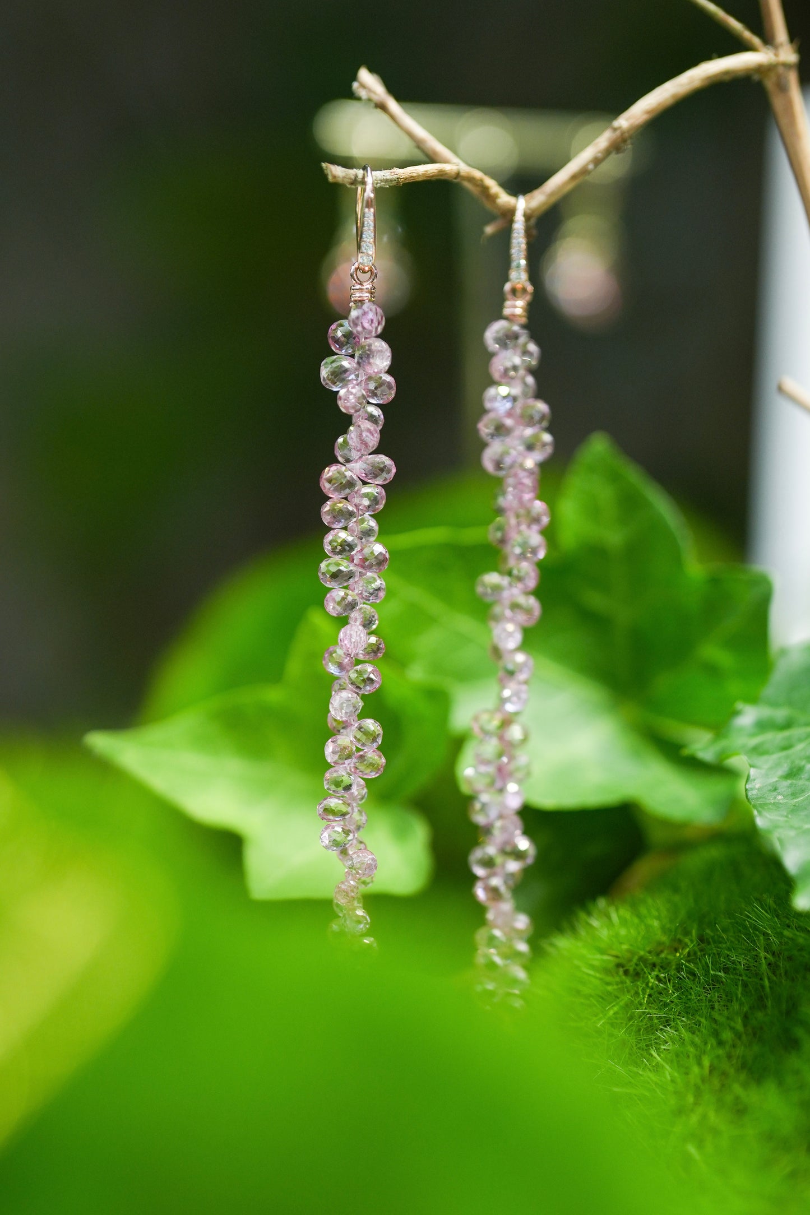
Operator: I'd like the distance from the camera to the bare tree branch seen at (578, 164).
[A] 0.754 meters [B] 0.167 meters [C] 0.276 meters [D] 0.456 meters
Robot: B
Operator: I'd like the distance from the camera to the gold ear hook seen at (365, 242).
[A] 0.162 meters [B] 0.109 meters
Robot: A
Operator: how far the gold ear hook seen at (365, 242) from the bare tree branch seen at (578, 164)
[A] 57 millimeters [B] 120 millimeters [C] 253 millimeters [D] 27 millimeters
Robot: D
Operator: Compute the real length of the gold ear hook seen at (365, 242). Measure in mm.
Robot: 16 millimeters
